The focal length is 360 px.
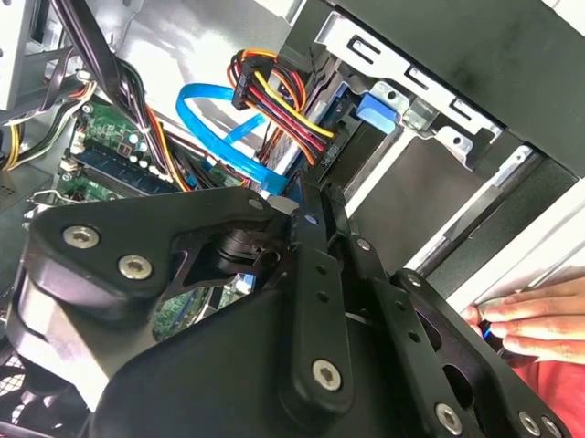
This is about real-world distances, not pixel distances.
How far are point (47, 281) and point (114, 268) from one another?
12 millimetres

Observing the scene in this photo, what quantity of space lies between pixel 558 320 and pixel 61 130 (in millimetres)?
494

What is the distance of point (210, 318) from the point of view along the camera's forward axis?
2.98 inches

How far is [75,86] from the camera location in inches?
10.39

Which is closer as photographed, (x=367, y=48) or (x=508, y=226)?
(x=367, y=48)

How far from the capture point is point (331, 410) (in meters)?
0.06

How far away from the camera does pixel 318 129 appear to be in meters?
0.16

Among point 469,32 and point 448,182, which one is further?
point 448,182

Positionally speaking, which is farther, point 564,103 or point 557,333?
point 557,333

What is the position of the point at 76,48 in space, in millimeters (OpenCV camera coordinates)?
(-106, -83, 176)

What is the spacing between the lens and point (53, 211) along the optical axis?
0.07 m

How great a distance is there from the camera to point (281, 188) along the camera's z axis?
17.0 cm

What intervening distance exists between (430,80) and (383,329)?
96 millimetres

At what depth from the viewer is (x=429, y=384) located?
74 millimetres

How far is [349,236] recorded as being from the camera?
0.437 ft

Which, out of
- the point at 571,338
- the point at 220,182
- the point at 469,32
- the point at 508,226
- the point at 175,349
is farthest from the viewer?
the point at 571,338

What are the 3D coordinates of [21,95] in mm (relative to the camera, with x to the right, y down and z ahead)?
(-165, -74, 218)

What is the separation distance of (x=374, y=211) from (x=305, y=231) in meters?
0.19

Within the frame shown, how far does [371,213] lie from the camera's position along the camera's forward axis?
0.995 feet

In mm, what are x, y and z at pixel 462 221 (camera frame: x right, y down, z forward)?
(79, 2, 166)

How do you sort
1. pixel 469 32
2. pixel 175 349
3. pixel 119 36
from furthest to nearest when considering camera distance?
pixel 119 36 > pixel 469 32 > pixel 175 349

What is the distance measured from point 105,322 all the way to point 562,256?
451mm

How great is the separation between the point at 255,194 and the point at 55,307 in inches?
2.63
